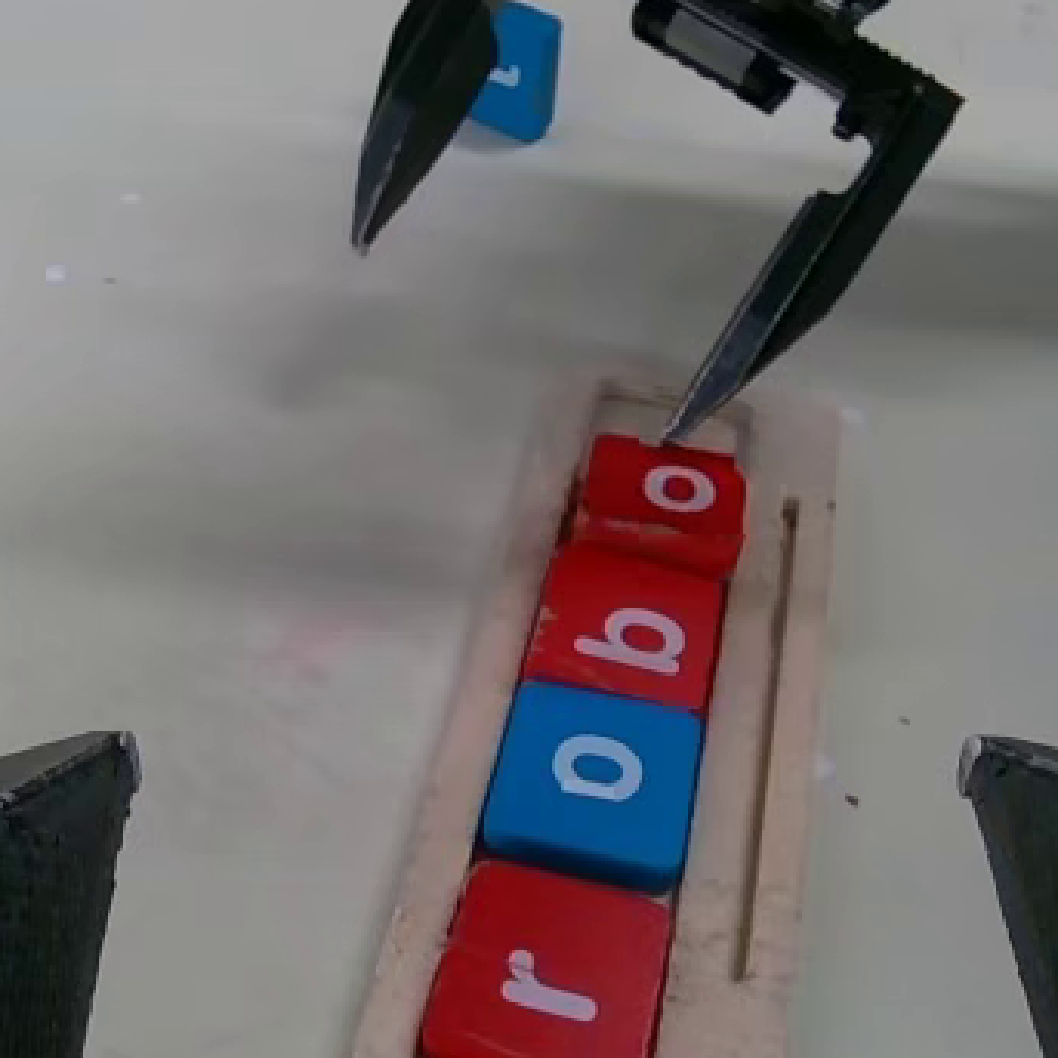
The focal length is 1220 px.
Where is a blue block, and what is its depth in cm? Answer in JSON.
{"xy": [596, 772], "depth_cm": 18.2}
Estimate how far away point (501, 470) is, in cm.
23.0
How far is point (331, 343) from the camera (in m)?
0.249
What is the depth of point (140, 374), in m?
0.240
